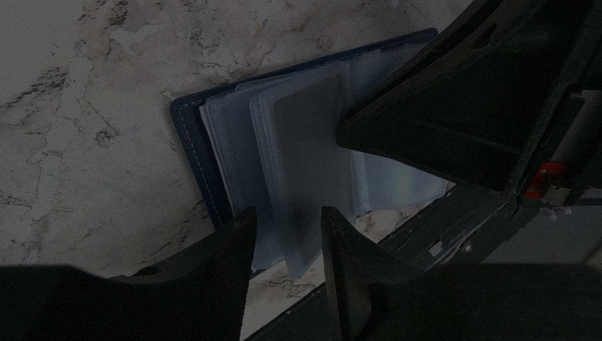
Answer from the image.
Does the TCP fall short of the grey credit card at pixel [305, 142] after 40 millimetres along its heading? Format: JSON {"estimate": false}
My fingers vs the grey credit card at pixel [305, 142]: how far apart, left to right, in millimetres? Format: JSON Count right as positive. {"right_mm": 8}
